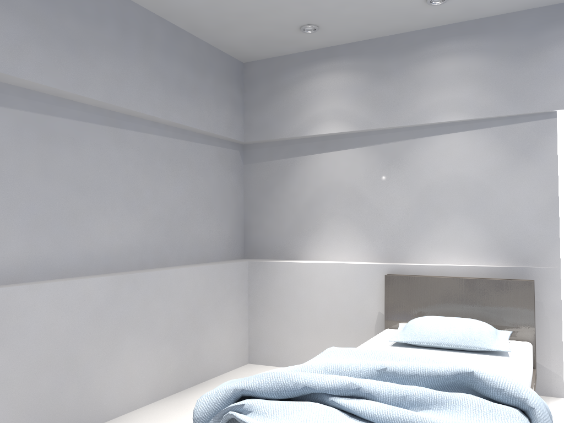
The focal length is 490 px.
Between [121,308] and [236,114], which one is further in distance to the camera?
[236,114]

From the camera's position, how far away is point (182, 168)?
393cm

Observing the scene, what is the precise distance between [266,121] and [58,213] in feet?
6.95

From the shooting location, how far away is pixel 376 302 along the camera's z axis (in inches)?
153

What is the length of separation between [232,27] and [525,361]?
3.06 m

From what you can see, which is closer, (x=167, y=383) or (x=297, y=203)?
(x=167, y=383)

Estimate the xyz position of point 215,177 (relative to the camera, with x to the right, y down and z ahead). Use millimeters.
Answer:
(-591, -299, 4312)

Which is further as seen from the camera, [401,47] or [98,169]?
[401,47]

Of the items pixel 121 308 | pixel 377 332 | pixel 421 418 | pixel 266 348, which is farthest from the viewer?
pixel 266 348

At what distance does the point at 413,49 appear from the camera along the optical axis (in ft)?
12.7

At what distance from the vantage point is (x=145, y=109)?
342 cm

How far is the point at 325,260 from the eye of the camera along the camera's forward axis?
14.0ft

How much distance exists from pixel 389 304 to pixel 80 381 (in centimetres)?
221

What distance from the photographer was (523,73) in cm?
351

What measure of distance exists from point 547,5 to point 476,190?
1.38 meters

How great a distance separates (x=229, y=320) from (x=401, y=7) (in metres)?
2.76

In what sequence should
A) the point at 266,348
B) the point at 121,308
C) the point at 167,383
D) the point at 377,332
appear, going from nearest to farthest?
1. the point at 121,308
2. the point at 167,383
3. the point at 377,332
4. the point at 266,348

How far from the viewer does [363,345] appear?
3.19 meters

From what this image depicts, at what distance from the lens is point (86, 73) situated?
9.76 ft

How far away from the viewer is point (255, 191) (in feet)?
15.2

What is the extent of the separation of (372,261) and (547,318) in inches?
52.1

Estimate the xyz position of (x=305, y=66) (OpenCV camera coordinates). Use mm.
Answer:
(211, -1275, 4306)

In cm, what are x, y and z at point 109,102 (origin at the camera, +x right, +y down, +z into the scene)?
(-111, -70, 313)
